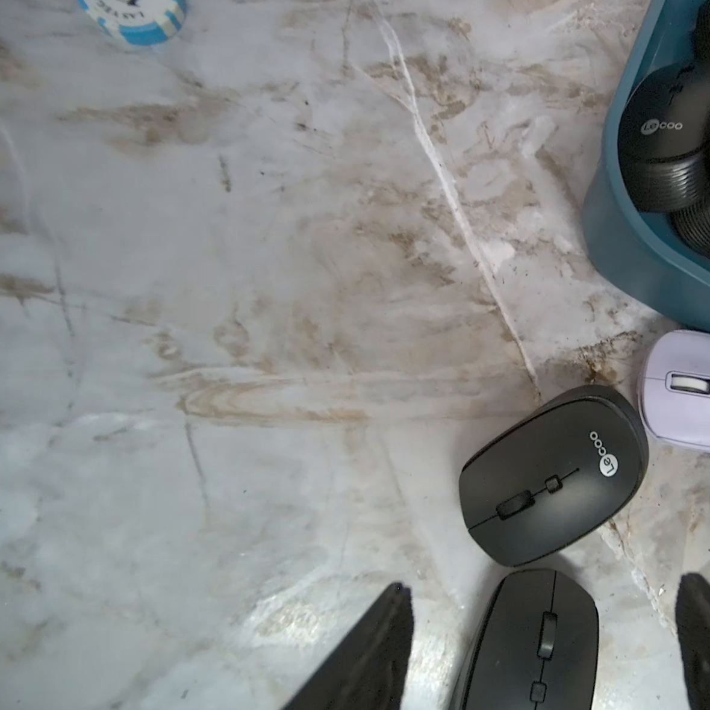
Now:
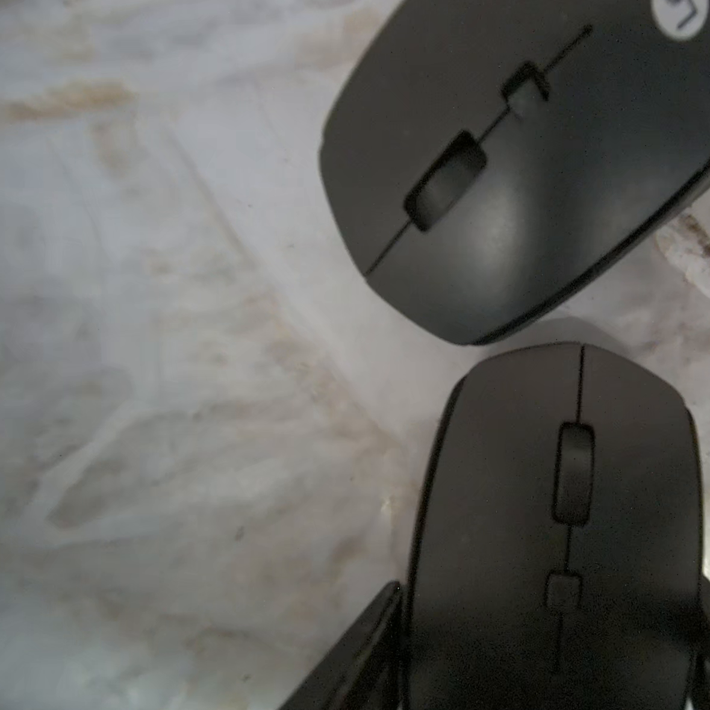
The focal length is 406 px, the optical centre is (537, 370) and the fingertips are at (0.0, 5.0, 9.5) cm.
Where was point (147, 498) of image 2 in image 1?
[316, 621]
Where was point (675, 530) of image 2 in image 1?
[585, 666]
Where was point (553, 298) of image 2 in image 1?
[546, 553]
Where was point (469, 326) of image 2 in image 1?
[511, 560]
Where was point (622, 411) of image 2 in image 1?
[569, 607]
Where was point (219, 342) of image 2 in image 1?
[377, 540]
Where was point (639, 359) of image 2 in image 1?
[577, 576]
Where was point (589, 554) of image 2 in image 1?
[550, 674]
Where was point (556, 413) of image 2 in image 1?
[542, 606]
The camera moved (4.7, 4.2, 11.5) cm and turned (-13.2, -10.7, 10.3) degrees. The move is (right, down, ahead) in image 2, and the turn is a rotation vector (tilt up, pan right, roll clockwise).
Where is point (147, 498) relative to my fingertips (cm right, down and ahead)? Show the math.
Same point in image 1: (316, 621)
Lens distortion: small
With the camera's turn undone = (316, 621) rotated by (13.2, 10.7, -10.3) degrees = (455, 517)
Parallax in x = 455 − 147 = 308 px
Pixels from centre = 455 − 537 = -82 px
Depth = (focal length × move right − pixels from centre × move ahead) / parallax = (406 × 4.7 − (-82) × 11.5) / 308 = (1908.2 − (-943)) / 308 = 2851.2 / 308 = 9.3 cm
Right of the camera ≈ -8.9 cm
Down from the camera ≈ 2.7 cm
From the fingertips = (right, down, depth) − fingertips = (-8.9, 2.7, 9.3) − (0.0, 5.0, 9.5) = (-8.9, -2.3, -0.2) cm
Between the fingers? no
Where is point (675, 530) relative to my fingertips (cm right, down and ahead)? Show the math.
Same point in image 1: (585, 666)
Lens distortion: small, but non-square pixels can throw off triangulation
Depth ≈ 7.6 cm
Right of the camera ≈ 2.6 cm
Down from the camera ≈ 2.8 cm
From the fingertips = (right, down, depth) − fingertips = (2.6, 2.8, 7.6) − (0.0, 5.0, 9.5) = (2.6, -2.2, -1.9) cm
Between the fingers? no
